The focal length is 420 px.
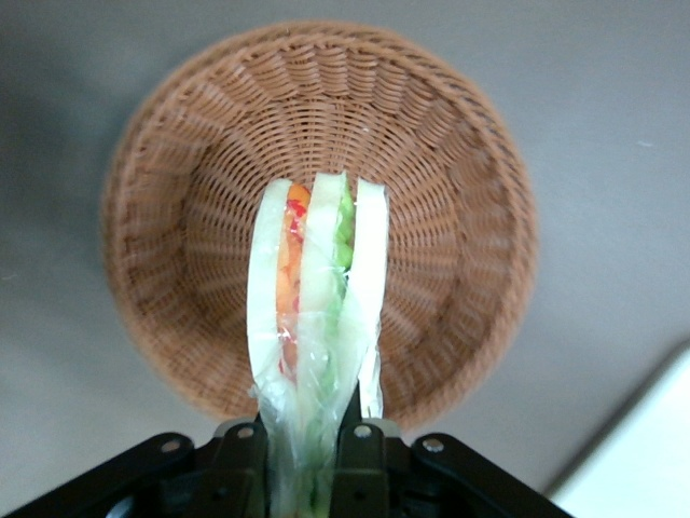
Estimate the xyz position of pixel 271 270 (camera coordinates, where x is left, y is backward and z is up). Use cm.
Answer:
(2.7, -14.7, -0.2)

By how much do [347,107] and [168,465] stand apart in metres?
0.258

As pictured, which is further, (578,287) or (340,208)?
(578,287)

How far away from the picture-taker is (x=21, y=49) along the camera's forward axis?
0.988 ft

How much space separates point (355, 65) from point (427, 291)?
17.3cm

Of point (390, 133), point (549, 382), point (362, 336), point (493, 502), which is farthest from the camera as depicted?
point (549, 382)

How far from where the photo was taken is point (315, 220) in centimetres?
15.7

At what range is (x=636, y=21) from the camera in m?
0.292

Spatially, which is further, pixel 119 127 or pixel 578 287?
pixel 578 287

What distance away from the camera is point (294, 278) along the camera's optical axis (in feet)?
0.478

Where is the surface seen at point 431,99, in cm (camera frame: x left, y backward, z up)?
(-5.3, -26.5, 10.5)

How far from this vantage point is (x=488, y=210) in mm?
290

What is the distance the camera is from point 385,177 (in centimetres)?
30.6

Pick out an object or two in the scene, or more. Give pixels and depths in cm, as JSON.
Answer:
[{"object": "basket", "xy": [431, 141], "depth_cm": 29.8}, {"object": "sandwich", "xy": [318, 292], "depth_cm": 14.3}]

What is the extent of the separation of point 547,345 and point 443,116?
0.709 ft

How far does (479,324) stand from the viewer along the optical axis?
30.4cm

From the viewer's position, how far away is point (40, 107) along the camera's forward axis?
1.021ft

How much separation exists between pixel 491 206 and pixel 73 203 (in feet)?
1.046
